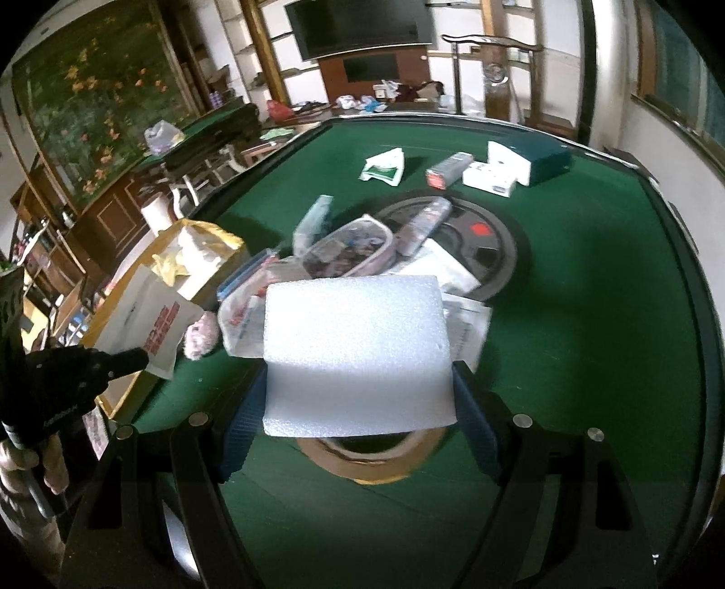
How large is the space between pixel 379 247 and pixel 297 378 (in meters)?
0.192

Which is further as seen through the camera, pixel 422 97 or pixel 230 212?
pixel 422 97

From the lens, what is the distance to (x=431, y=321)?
0.378 feet

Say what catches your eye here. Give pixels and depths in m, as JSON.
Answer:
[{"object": "white square foam block", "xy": [356, 351], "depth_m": 0.112}, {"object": "green felt table", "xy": [589, 316], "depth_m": 0.216}]

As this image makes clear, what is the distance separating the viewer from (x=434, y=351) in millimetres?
110

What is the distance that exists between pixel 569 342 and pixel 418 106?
2146mm

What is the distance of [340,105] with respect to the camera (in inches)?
88.43

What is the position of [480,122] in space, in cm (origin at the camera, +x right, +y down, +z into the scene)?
(29.6, -42.0, 53.5)

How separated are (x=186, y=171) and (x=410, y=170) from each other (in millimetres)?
1677

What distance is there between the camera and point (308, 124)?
211.3cm

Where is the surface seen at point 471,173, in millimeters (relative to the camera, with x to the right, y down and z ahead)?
(169, -183, 364)

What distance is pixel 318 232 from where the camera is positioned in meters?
0.314

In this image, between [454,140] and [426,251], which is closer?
[426,251]

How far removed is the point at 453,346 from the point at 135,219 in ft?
10.788

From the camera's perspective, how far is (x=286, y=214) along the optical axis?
1.385ft

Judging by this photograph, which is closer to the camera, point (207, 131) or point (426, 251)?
point (426, 251)

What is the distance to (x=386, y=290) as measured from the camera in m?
0.122

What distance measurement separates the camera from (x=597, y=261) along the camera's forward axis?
0.825ft
